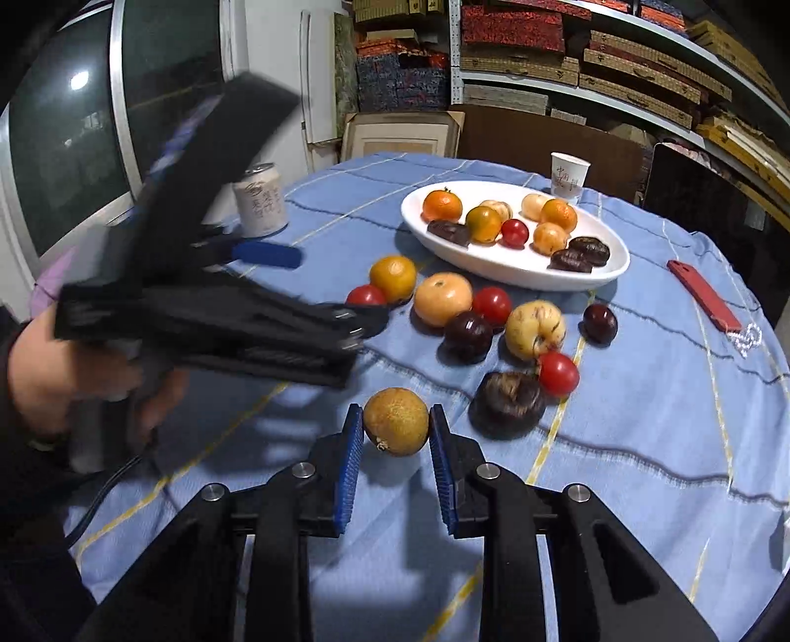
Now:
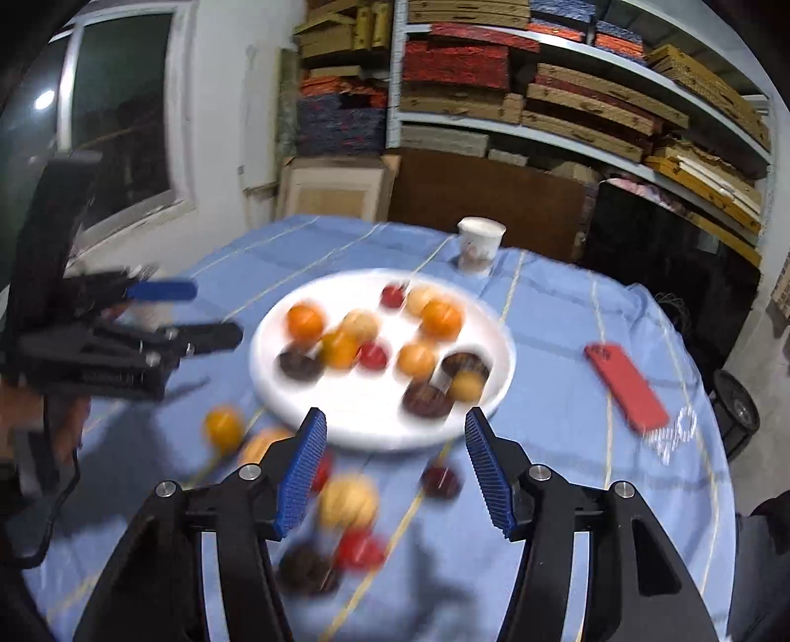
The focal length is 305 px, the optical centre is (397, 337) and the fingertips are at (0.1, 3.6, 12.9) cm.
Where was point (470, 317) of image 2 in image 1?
[582, 218]
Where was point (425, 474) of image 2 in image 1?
[588, 311]
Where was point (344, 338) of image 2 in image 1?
[491, 213]
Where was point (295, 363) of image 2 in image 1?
[444, 234]
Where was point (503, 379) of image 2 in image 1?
[623, 257]
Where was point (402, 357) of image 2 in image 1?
[537, 235]
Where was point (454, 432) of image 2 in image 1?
[601, 283]
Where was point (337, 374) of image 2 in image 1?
[482, 245]
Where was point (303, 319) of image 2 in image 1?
[445, 201]
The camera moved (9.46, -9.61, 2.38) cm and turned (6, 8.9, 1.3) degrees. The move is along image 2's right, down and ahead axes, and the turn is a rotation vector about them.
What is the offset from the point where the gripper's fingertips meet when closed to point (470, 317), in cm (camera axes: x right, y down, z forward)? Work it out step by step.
Same point in image 1: (582, 218)
Lens distortion: too large to triangulate
Depth by eye ~ 34.6 cm
Right of the camera ~ 8.5 cm
Down from the camera ~ -2.2 cm
Offset = (right, down, depth) - fingertips = (8.5, -2.2, 34.6) - (0.1, 3.6, 12.9) = (8.4, -5.8, 21.7) cm
Would the fingertips close on that exact spot? no
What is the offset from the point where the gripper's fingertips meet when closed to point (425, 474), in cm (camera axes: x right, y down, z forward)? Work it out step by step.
Same point in image 1: (588, 311)
Lens distortion: too large to triangulate
Depth by eye ~ 20.0 cm
Right of the camera ~ 2.0 cm
Down from the camera ~ 9.8 cm
Offset = (right, down, depth) - fingertips = (2.0, 9.8, 20.0) - (0.1, 3.6, 12.9) = (1.9, 6.2, 7.1) cm
Would the fingertips close on that exact spot? no
